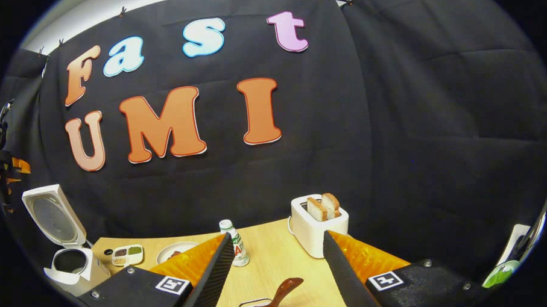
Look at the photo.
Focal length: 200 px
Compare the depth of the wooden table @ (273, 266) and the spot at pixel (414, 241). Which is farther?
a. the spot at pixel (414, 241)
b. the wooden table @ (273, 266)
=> a
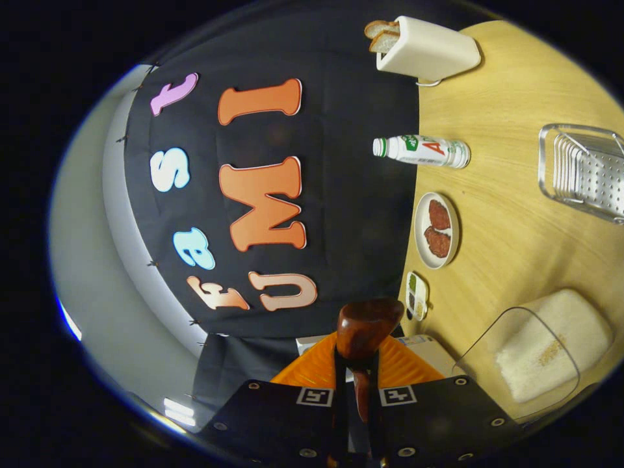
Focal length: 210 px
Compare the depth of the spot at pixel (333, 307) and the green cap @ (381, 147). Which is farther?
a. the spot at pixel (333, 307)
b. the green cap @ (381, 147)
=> a
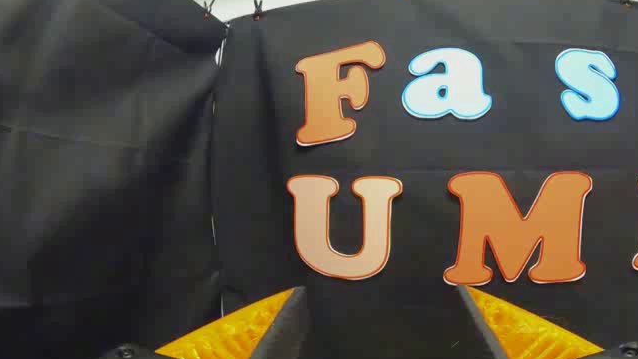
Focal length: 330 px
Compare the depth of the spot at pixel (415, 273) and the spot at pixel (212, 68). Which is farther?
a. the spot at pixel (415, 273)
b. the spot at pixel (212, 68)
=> b
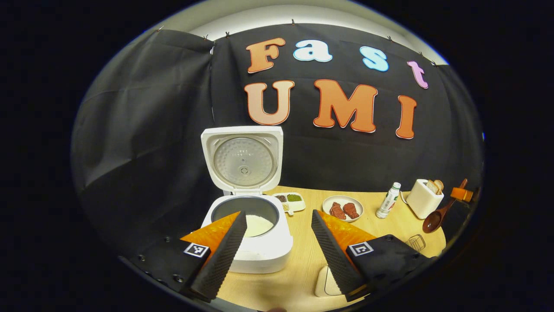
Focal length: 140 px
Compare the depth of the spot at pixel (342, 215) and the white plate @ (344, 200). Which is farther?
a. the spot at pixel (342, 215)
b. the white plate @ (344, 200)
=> b
